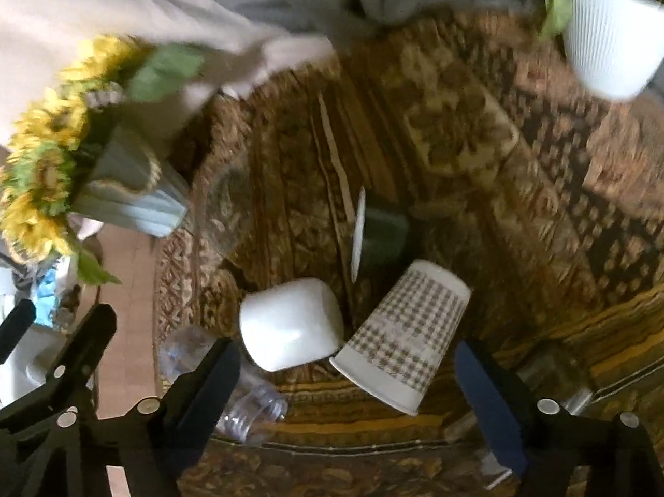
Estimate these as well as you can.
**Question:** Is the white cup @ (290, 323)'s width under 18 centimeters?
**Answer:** yes

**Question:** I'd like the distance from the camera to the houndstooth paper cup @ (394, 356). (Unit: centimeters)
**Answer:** Roughly 18.5 centimeters.

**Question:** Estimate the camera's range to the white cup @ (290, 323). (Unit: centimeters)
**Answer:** Roughly 22.3 centimeters from the viewpoint.

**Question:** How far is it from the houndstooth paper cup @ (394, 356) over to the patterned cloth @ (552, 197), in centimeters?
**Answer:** Roughly 19.5 centimeters in a straight line.

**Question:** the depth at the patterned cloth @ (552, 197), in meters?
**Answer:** 0.234 meters from the camera.

